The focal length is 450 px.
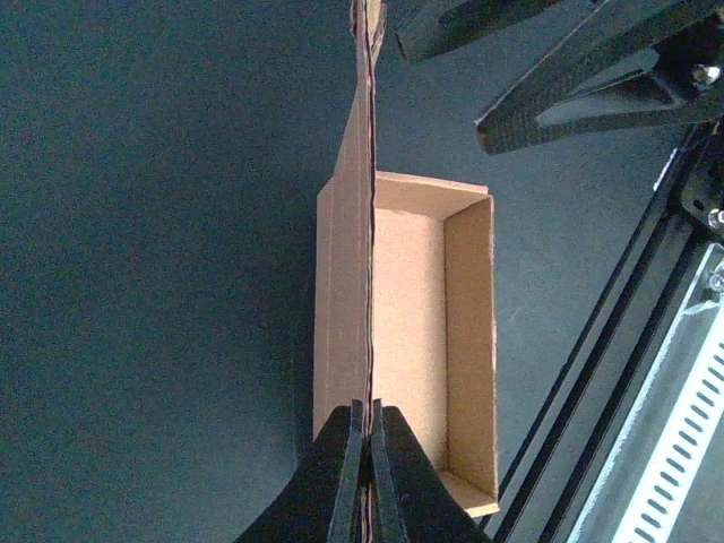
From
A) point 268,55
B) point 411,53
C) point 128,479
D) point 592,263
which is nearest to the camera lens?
point 411,53

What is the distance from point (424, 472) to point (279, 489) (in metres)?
0.236

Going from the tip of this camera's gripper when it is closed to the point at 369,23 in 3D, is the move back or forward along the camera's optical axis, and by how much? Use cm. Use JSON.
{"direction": "forward", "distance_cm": 2.1}

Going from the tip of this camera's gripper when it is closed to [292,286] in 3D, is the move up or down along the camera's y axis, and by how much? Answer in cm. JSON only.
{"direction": "up", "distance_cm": 2.6}

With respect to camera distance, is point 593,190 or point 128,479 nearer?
point 128,479

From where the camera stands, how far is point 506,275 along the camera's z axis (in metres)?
0.313

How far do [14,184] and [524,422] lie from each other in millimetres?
353

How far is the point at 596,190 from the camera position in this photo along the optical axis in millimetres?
335

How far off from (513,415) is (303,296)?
0.537 ft

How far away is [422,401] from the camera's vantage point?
10.99 inches

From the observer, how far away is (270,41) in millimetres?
296

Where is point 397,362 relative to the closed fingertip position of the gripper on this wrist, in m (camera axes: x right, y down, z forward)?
(0.021, 0.021, 0.182)

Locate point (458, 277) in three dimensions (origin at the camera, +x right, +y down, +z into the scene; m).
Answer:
(0.060, 0.002, 0.280)

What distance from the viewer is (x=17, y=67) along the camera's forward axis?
0.263 m

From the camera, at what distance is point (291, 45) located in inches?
11.75

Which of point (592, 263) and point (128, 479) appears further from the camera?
point (592, 263)

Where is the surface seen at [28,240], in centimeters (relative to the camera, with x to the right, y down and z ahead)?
(-19.4, -2.0, 25.5)

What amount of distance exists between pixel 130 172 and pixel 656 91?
10.59 inches

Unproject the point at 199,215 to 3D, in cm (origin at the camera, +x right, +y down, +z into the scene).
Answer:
(-10.2, -3.7, 27.6)

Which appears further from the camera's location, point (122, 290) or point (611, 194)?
point (611, 194)

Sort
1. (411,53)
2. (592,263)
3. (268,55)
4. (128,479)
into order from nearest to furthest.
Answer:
(411,53) < (128,479) < (268,55) < (592,263)

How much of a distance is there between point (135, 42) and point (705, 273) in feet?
1.448

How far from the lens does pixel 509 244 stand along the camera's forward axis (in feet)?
1.035

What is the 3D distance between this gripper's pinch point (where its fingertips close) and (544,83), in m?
0.099

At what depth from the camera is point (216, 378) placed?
268 mm

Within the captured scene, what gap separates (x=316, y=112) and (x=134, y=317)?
0.569 ft

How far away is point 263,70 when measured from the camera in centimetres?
29.3
